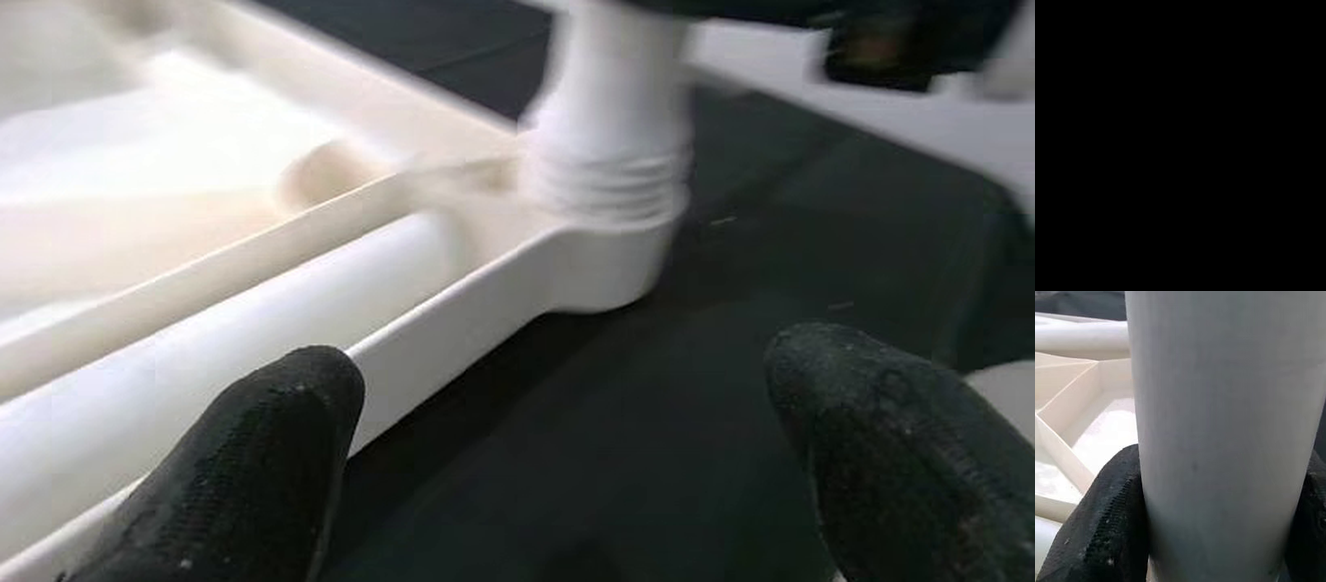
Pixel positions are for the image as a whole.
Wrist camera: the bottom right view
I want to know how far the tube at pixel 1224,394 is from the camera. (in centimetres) 5.2 centimeters
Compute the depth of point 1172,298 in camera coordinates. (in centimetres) 5.1 centimeters
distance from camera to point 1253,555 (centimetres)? 6.9 centimeters
